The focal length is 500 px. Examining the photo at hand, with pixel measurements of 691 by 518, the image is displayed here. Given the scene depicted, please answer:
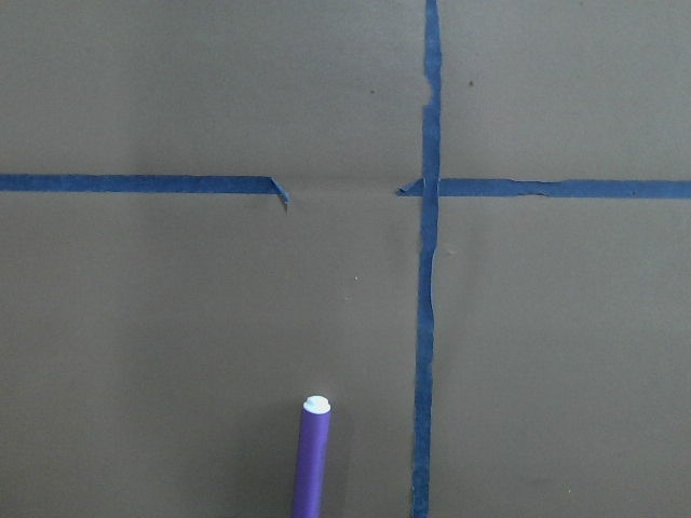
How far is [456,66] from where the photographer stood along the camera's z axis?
278 mm

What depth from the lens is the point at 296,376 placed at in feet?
0.96

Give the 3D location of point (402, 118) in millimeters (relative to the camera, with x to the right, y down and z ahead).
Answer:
(31, -78, 280)

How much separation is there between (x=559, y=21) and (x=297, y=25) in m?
0.14

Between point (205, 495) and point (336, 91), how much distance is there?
24.9 centimetres

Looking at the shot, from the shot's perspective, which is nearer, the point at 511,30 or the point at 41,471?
the point at 511,30

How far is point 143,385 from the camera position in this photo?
0.963ft

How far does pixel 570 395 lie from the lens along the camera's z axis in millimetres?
289

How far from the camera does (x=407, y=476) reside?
0.963 ft

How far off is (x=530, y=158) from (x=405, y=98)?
7.8 centimetres

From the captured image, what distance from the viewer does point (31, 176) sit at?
28.7cm

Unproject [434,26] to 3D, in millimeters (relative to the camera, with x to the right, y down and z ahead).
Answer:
(49, -128, 277)

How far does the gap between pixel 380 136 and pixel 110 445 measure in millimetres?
241

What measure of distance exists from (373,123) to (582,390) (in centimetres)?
19.5

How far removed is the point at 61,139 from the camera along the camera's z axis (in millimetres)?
285

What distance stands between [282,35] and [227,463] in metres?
0.25

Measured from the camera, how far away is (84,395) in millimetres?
294

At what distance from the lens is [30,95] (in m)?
0.28

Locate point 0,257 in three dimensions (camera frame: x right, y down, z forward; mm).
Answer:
(-202, 0, 290)
